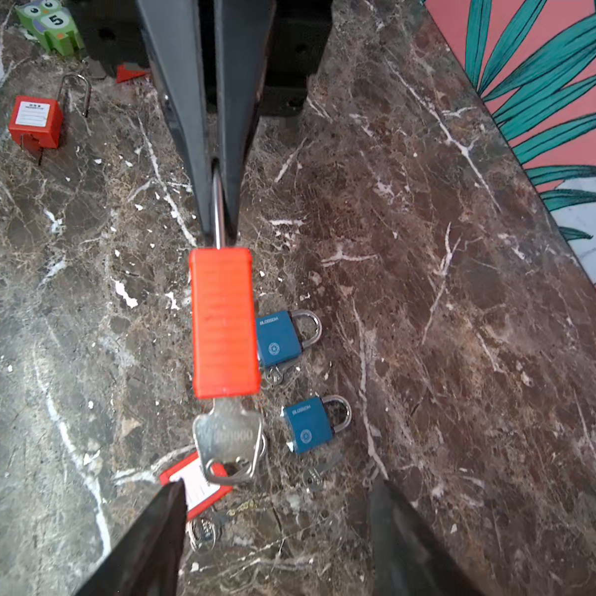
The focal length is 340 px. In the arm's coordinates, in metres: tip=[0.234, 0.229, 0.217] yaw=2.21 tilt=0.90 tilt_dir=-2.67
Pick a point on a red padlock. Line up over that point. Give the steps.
Red padlock: at (225, 319)
Spot straight below the gripper: (220, 475)
Gap right in the picture ≈ -0.016 m
Gap up in the picture ≈ 0.048 m
Picture right, in the arm's axes = (cos(yaw), sin(yaw)) = (cos(2.21), sin(2.21)) = (-0.597, 0.803)
Picture up, in the arm's axes = (-sin(yaw), cos(yaw)) = (-0.803, -0.597)
Move = gap right × picture right + gap up × picture up = -0.016 × (-0.597, 0.803) + 0.048 × (-0.803, -0.597) = (-0.029, -0.042) m
New position = tip + move = (0.234, 0.229) + (-0.029, -0.042) = (0.205, 0.187) m
Length of the move = √((-0.029)² + (-0.042)²) = 0.051 m
Lined up already (within 0.02 m)? 0.051 ≥ 0.02, so no
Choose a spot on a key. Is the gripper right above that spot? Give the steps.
Key: at (229, 438)
Spot straight below the gripper: (220, 475)
Gap right in the picture ≈ -0.011 m, after correcting for the viewing angle (in raw pixels, the point is right of the landing spot)
Gap up in the picture ≈ 0.016 m
Picture right, in the arm's axes = (cos(yaw), sin(yaw)) = (cos(2.21), sin(2.21)) = (-0.597, 0.803)
Picture up, in the arm's axes = (-sin(yaw), cos(yaw)) = (-0.803, -0.597)
Move = gap right × picture right + gap up × picture up = -0.011 × (-0.597, 0.803) + 0.016 × (-0.803, -0.597) = (-0.006, -0.018) m
New position = tip + move = (0.234, 0.229) + (-0.006, -0.018) = (0.228, 0.211) m
Length of the move = √((-0.006)² + (-0.018)²) = 0.019 m
Lined up (within 0.02 m)? 0.019 < 0.02, so yes
